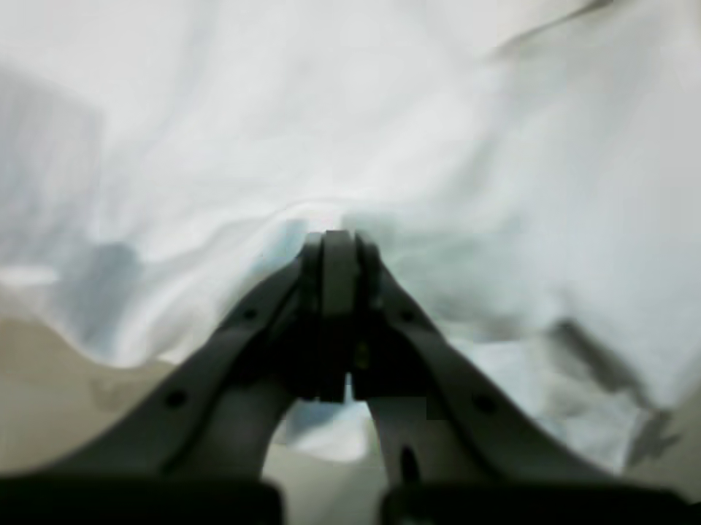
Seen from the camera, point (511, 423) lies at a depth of 6 centimetres.
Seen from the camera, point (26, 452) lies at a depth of 16 centimetres.
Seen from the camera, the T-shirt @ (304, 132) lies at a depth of 14 centimetres.
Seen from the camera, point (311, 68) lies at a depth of 13 centimetres.
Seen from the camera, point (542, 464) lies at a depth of 5 centimetres.
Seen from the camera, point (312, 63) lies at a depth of 13 centimetres.
